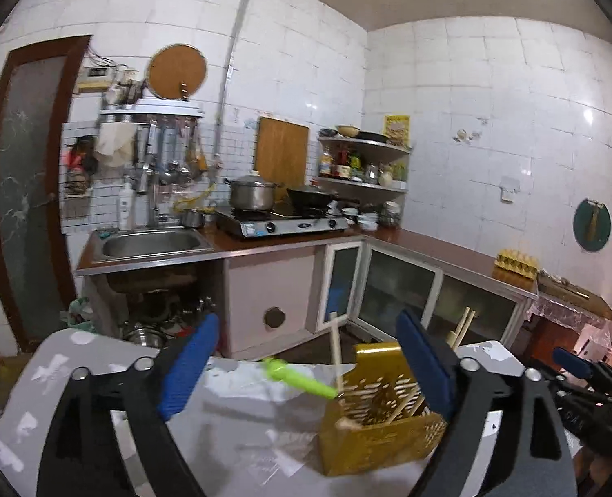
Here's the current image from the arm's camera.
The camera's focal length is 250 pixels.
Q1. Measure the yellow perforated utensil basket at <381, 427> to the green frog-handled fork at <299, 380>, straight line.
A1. 0.09 m

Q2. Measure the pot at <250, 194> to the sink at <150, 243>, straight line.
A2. 0.54 m

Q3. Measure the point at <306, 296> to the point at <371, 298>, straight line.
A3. 0.47 m

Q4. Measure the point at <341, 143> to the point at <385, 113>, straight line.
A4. 0.58 m

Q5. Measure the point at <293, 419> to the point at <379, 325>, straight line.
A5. 1.40 m

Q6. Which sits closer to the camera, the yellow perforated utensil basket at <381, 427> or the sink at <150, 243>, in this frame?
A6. the yellow perforated utensil basket

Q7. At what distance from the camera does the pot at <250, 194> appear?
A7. 1.20 m

